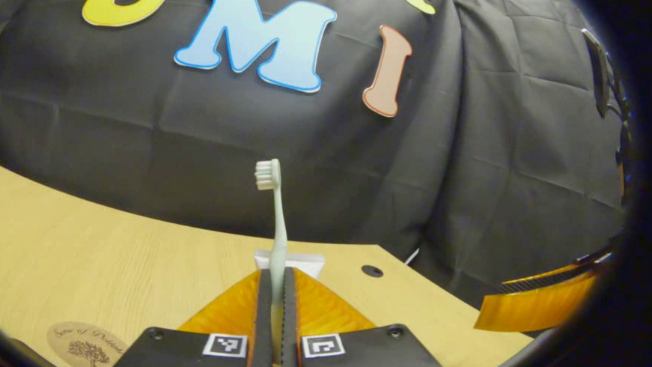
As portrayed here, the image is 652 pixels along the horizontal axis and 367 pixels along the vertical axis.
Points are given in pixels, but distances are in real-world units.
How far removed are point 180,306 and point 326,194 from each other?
551 millimetres

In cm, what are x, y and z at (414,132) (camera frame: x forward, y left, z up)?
(82.3, -33.7, 20.4)

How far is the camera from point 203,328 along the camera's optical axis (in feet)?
0.217

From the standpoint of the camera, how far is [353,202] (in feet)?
2.579

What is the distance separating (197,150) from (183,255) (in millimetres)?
306

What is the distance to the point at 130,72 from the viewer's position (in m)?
0.382

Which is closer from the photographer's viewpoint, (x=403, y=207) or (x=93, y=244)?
(x=93, y=244)

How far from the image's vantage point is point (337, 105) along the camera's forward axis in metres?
0.658

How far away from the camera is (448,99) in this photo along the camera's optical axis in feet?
2.833

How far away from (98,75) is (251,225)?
2.177 ft

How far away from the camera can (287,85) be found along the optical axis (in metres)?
0.581

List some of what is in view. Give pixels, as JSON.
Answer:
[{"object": "toothbrush", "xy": [275, 225]}, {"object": "bench", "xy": [46, 254]}]

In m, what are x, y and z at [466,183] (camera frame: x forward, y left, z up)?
(0.833, -0.572, -0.015)

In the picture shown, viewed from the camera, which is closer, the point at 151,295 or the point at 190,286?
the point at 151,295

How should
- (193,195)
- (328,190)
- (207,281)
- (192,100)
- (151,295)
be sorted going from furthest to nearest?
(328,190)
(193,195)
(192,100)
(207,281)
(151,295)

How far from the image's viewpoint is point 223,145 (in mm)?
553

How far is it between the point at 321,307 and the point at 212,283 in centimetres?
31.7

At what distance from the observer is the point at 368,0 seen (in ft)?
1.945
